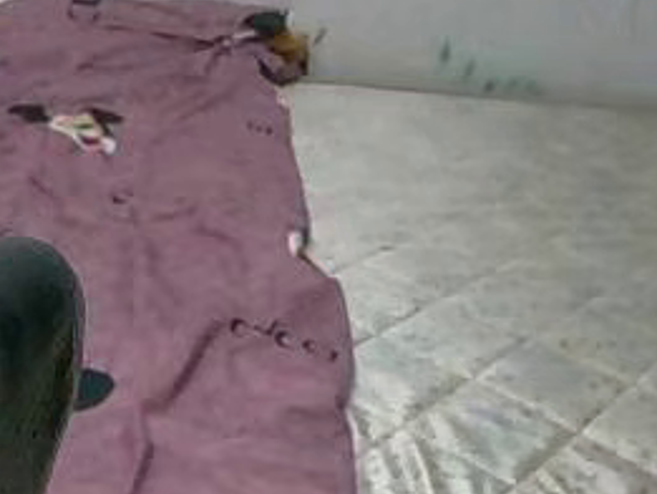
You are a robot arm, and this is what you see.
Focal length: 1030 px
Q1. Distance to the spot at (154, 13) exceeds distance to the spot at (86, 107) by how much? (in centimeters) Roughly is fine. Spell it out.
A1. twenty centimetres

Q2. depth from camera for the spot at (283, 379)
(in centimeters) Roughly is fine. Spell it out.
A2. seventy-five centimetres

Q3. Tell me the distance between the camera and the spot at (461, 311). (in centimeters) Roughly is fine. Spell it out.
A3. ninety-one centimetres

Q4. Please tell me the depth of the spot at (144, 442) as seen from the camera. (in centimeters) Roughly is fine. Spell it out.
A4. sixty-seven centimetres

